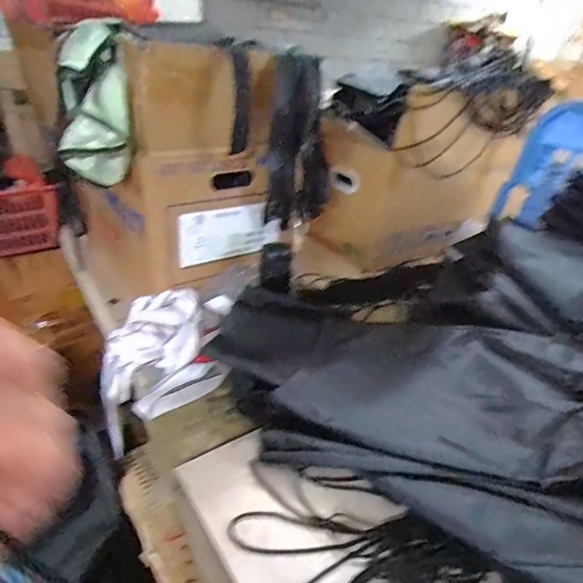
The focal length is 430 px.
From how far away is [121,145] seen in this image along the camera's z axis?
628 millimetres

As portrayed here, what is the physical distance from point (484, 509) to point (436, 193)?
723 mm

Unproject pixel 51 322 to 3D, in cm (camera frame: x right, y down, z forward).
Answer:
(-66.7, 8.5, 120.2)

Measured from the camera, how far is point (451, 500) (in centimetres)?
49.0

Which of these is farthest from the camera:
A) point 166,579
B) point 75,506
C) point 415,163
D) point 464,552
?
point 415,163

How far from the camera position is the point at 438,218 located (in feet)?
3.492

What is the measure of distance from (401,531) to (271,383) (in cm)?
24.1

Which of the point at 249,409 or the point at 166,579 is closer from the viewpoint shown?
the point at 249,409

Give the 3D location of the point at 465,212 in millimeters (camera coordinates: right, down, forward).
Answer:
(436, -199, 1084)

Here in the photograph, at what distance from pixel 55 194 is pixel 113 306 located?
0.397 metres

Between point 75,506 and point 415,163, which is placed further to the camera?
point 415,163

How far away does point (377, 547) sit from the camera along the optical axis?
0.466 m

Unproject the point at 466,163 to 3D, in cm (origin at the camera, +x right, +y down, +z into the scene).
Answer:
(40.2, -29.3, 99.1)

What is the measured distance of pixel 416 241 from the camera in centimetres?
108.7

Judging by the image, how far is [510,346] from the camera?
0.637 m

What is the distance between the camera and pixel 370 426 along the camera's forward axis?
55.7cm

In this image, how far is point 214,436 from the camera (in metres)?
0.601

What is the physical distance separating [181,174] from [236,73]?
198 mm

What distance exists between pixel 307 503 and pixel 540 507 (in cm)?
25.6

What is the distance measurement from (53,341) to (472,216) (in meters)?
1.183

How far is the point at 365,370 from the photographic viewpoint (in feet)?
2.232

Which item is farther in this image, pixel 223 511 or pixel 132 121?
pixel 132 121

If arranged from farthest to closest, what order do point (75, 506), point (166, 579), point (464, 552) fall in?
point (75, 506), point (166, 579), point (464, 552)
